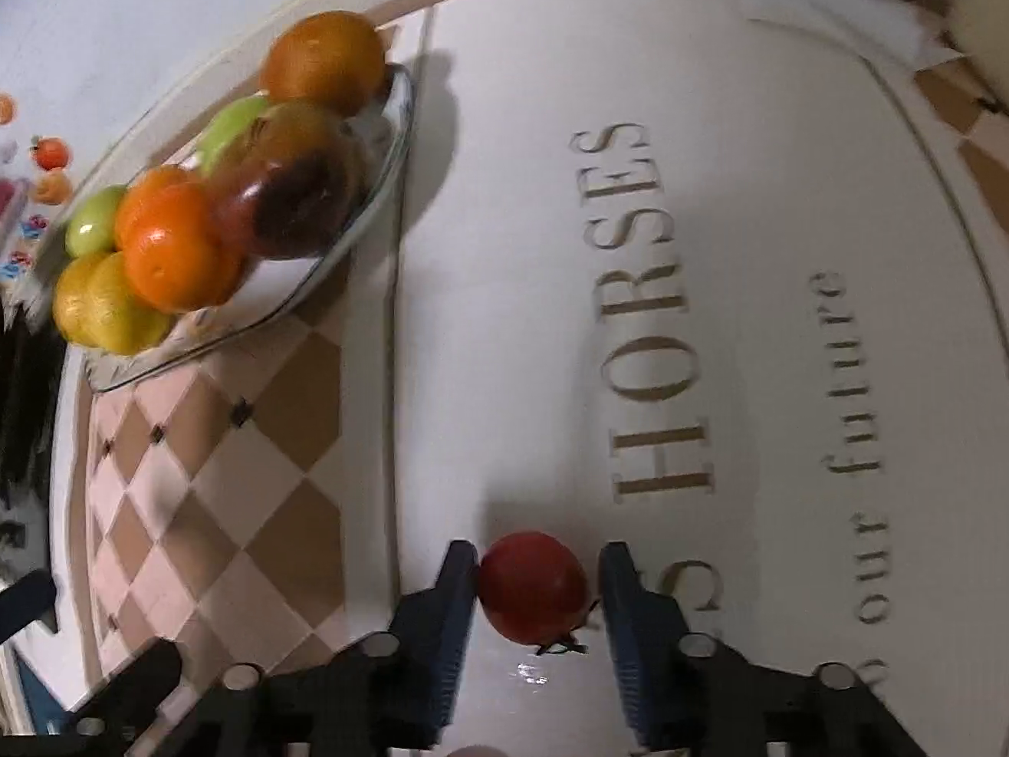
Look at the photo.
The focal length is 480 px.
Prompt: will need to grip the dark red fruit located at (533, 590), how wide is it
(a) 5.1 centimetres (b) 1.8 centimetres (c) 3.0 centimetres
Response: (c)

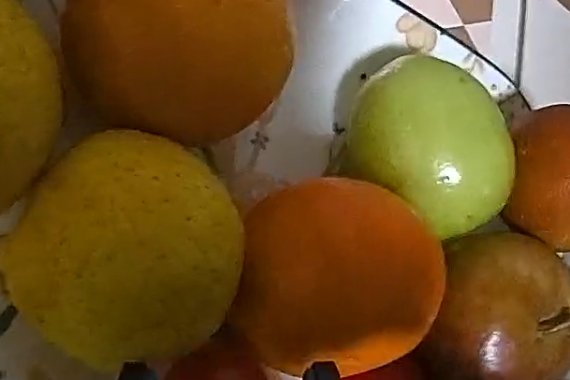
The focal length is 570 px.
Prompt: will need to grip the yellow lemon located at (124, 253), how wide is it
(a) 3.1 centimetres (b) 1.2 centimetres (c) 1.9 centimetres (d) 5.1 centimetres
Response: (d)

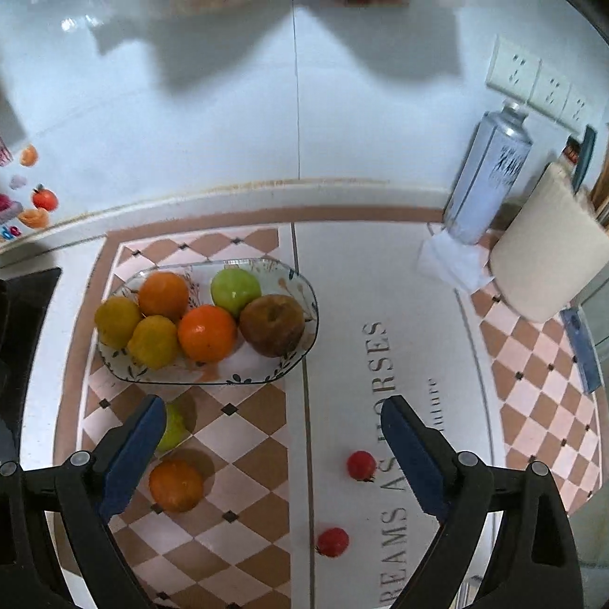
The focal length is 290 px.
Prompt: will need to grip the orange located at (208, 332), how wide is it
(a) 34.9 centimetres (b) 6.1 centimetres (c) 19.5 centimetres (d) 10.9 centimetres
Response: (b)

